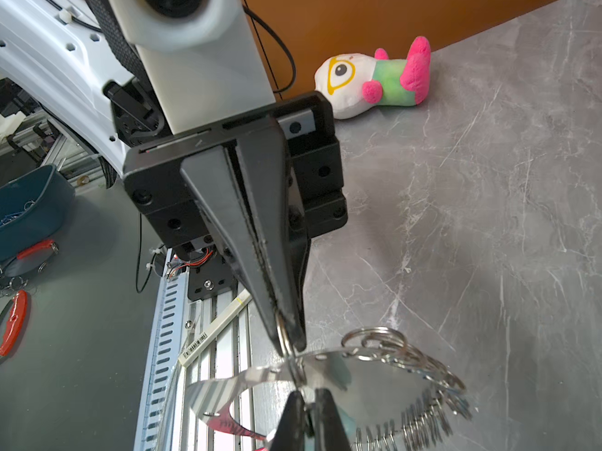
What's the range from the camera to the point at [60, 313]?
Roughly 0.487 metres.
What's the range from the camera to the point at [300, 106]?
Roughly 0.151 metres.
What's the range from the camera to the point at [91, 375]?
Roughly 0.399 metres.
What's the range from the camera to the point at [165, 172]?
Roughly 0.132 metres.
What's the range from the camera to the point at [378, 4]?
Roughly 0.577 metres.
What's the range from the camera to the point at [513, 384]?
Roughly 0.253 metres.
